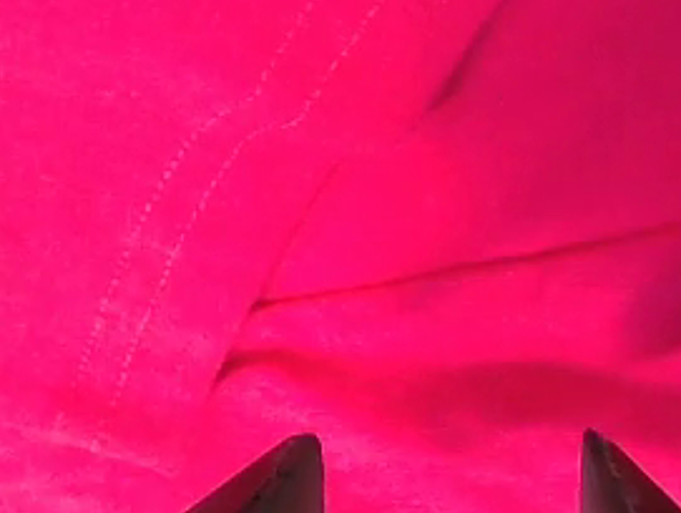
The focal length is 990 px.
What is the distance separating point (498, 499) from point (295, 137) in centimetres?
7.6

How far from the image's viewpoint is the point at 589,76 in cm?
13.4

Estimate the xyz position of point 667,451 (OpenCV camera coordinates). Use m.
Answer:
(0.055, 0.033, 0.158)

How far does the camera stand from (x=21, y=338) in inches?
6.90

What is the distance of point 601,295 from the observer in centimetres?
15.1

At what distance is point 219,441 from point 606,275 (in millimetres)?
77

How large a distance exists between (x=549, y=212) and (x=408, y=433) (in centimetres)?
4.9

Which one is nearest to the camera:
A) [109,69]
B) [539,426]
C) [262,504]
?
[262,504]

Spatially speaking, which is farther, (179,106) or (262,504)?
(179,106)

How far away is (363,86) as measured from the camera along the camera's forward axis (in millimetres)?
138

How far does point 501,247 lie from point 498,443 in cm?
3.7

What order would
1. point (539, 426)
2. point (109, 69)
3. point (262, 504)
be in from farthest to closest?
point (539, 426)
point (109, 69)
point (262, 504)

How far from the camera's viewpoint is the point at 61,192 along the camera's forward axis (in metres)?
0.160

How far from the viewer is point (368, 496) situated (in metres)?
0.181

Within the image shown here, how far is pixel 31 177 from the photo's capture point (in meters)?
0.159

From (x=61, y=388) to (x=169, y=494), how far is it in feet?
0.099

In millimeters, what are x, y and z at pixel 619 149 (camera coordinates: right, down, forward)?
(40, -15, 139)

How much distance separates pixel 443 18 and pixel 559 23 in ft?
0.051

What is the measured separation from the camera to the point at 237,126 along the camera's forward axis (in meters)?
0.146

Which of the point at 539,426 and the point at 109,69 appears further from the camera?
the point at 539,426

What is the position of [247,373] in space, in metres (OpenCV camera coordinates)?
(-0.016, 0.020, 0.174)

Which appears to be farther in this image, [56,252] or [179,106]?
[56,252]

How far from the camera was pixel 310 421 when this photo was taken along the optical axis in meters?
0.175
